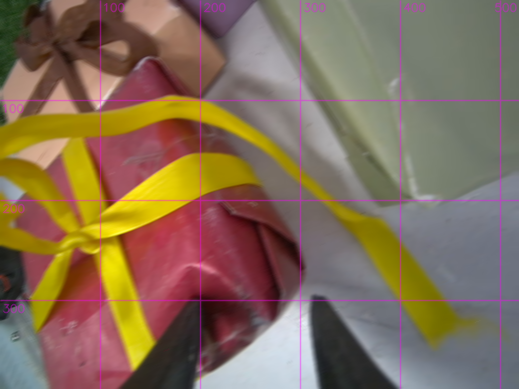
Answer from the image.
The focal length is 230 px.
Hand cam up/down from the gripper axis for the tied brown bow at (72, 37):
up
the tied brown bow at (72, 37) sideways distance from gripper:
left 12.4 centimetres
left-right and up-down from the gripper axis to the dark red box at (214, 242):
left 1.6 centimetres, then up 2.7 centimetres
